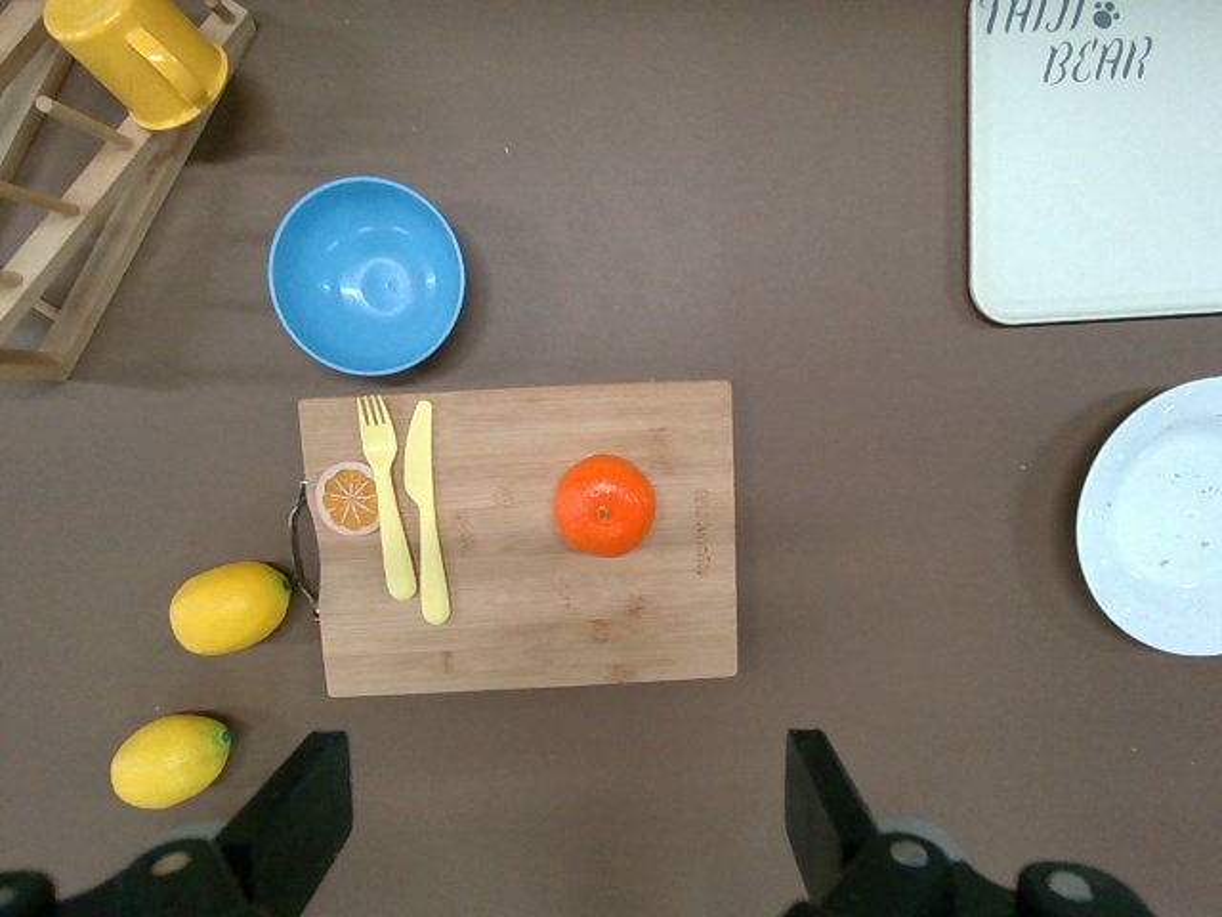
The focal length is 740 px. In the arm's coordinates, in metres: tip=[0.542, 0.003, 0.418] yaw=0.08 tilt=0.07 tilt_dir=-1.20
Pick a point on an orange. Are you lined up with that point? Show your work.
Orange: pixel (604, 495)
Going straight down, the gripper lands at: (591, 474)
Gap right in the image ≈ 0.009 m
Gap up in the image ≈ -0.014 m
Image right, in the arm's axes = (cos(yaw), sin(yaw)) = (cos(0.08), sin(0.08)) = (0.997, 0.080)
Image up, in the arm's axes = (-sin(yaw), cos(yaw)) = (-0.080, 0.997)
Move = gap right × image right + gap up × image up = 0.009 × (0.997, 0.080) + (-0.014) × (-0.080, 0.997) = (0.010, -0.013) m
Target = tip + move = (0.542, 0.003) + (0.010, -0.013) = (0.552, -0.010) m
Distance to move = √(0.010² + (-0.013)²) = 0.016 m
Lined up (within 0.02 m)? 0.016 < 0.02, so yes
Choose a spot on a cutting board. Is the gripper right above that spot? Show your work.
Cutting board: pixel (548, 616)
Going straight down, the gripper lands at: (591, 474)
Gap right in the image ≈ -0.038 m
Gap up in the image ≈ -0.119 m
Image right, in the arm's axes = (cos(yaw), sin(yaw)) = (cos(0.08), sin(0.08)) = (0.997, 0.080)
Image up, in the arm's axes = (-sin(yaw), cos(yaw)) = (-0.080, 0.997)
Move = gap right × image right + gap up × image up = -0.038 × (0.997, 0.080) + (-0.119) × (-0.080, 0.997) = (-0.028, -0.122) m
Target = tip + move = (0.542, 0.003) + (-0.028, -0.122) = (0.514, -0.119) m
Distance to move = √((-0.028)² + (-0.122)²) = 0.125 m
Lined up (within 0.02 m)? 0.125 ≥ 0.02, so no
